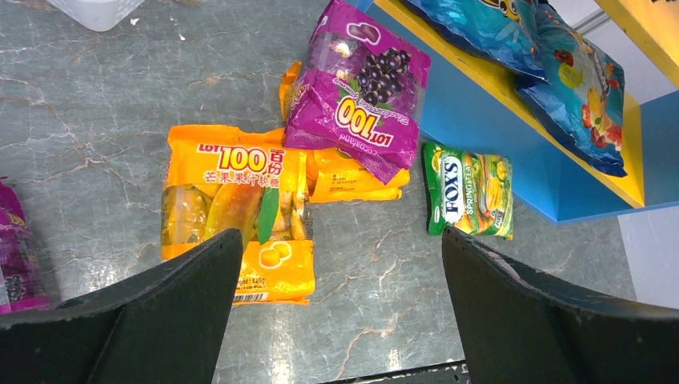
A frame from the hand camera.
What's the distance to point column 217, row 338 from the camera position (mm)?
Approximately 119 millimeters
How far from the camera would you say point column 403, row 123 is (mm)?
Approximately 346 millimeters
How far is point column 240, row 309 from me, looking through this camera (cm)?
Approximately 34.8 centimeters
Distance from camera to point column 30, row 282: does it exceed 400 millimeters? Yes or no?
No
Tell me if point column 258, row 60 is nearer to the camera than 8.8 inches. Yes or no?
No
